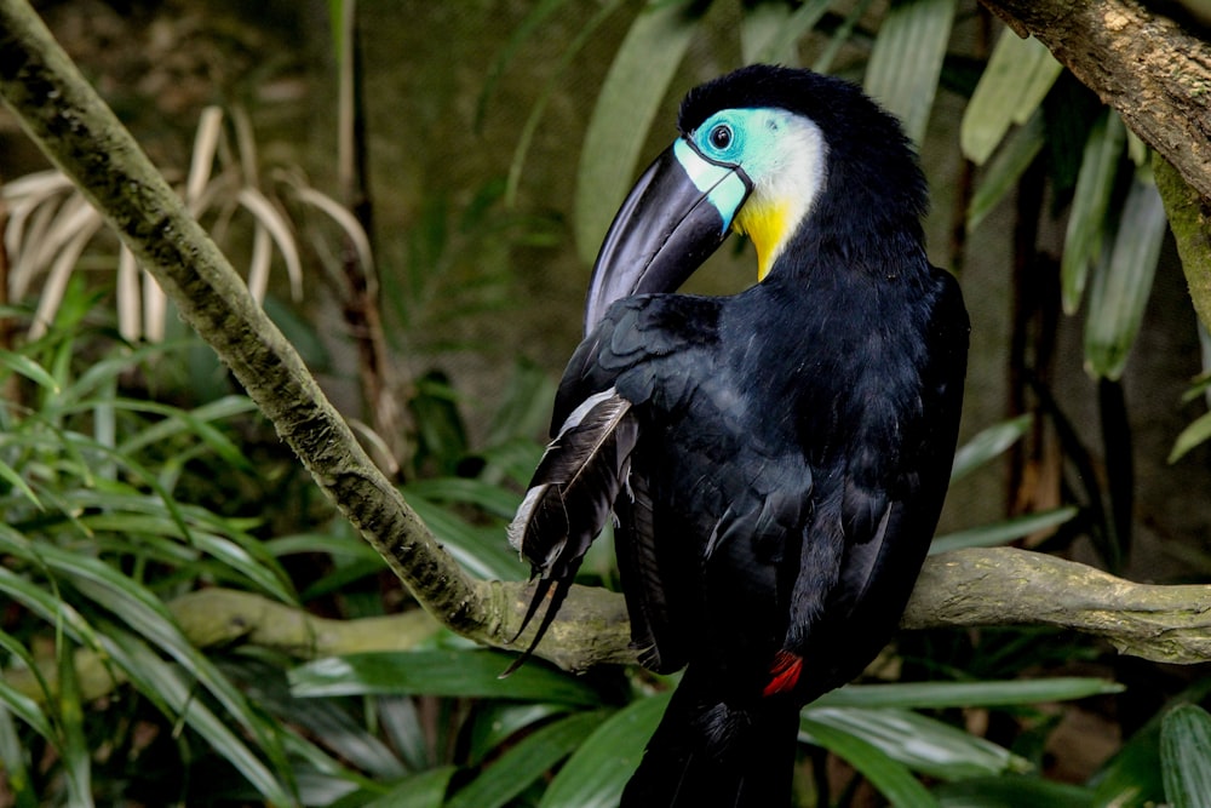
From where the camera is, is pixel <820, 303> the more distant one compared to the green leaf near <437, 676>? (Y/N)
N
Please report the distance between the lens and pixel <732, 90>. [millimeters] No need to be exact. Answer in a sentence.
From the viewpoint of this photo, pixel <732, 90> is 728 mm away.
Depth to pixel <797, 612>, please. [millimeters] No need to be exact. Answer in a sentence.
Pixel <797, 612> appears at a camera distance of 698 mm.
